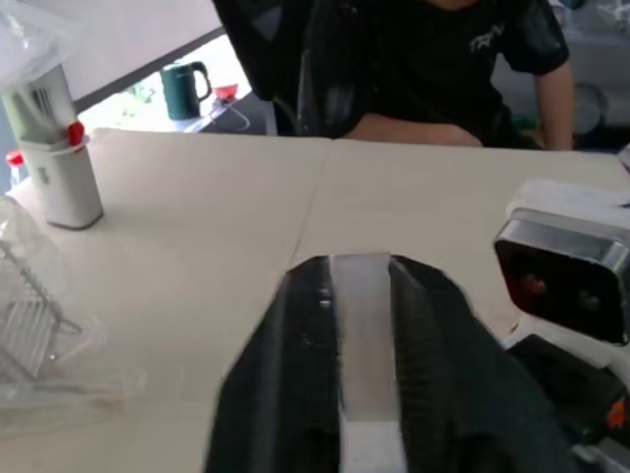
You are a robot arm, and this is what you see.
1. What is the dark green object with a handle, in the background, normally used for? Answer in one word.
Drinking
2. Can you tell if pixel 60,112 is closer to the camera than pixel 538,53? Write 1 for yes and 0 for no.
1
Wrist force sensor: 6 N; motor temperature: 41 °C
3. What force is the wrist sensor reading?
6 N
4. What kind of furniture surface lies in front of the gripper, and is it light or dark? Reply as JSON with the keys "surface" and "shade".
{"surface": "table", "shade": "light"}
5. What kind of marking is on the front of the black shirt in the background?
White lettering
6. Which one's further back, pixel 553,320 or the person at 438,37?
the person at 438,37
